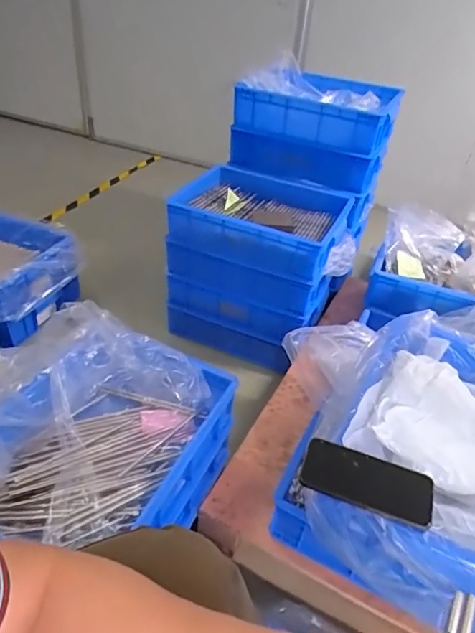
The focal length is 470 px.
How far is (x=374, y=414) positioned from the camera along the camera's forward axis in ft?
2.235

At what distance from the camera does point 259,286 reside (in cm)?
116.0

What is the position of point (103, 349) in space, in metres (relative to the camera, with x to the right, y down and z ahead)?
(-0.227, 0.055, 0.791)

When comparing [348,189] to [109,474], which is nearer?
[109,474]

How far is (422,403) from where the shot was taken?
687 millimetres

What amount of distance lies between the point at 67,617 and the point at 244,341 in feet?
3.225

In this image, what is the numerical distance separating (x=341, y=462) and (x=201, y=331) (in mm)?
755

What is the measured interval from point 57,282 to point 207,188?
0.489 metres

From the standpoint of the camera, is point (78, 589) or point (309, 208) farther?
point (309, 208)

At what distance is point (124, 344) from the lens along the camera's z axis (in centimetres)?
82.8

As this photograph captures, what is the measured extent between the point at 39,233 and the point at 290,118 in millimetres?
785

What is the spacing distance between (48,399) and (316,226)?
0.712 meters

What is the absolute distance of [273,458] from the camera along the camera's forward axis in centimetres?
92.8

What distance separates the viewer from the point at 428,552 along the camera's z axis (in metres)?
0.547

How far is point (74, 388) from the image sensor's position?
81.7cm

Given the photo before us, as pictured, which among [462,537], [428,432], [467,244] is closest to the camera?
[462,537]

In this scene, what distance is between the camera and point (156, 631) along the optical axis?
30.4 cm

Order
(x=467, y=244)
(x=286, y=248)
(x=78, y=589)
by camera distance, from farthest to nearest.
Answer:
(x=467, y=244), (x=286, y=248), (x=78, y=589)

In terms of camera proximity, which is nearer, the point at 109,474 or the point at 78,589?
the point at 78,589

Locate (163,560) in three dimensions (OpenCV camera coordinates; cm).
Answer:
(-6.8, 22.6, 43.2)

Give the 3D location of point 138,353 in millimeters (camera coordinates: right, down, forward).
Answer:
(-175, 65, 825)

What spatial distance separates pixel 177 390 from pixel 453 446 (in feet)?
1.434

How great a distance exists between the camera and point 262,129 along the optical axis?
118.5cm
